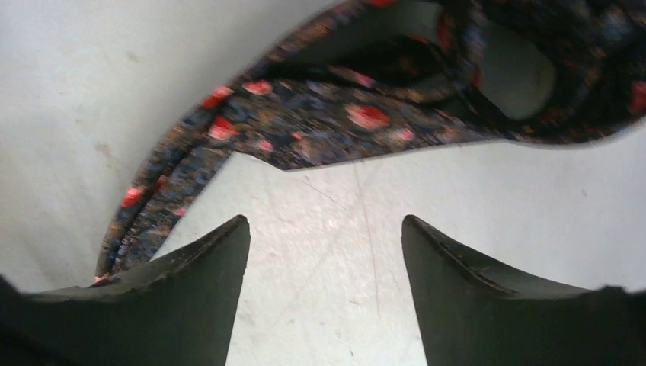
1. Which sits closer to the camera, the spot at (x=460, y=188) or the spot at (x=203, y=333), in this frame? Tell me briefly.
Going with the spot at (x=203, y=333).
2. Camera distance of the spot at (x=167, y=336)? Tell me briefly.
About 74 mm from the camera.
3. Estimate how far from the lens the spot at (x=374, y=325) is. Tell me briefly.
268 mm, roughly.
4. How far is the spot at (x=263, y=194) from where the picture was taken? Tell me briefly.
Around 229 mm.
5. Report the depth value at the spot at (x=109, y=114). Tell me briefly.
Its depth is about 216 mm.
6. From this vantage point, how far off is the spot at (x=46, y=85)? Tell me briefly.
Around 212 mm.
